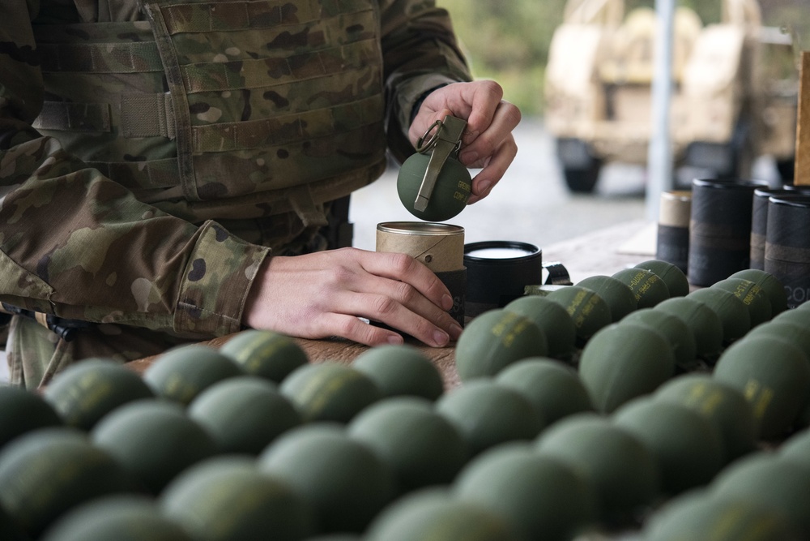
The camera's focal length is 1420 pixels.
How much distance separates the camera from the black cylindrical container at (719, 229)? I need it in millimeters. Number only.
1558
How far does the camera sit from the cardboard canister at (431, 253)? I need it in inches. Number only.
52.8
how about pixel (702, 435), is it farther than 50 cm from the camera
Yes
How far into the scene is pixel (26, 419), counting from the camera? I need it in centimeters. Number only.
98.8
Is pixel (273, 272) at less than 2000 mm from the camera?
Yes
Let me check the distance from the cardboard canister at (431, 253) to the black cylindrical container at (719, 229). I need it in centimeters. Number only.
38.9
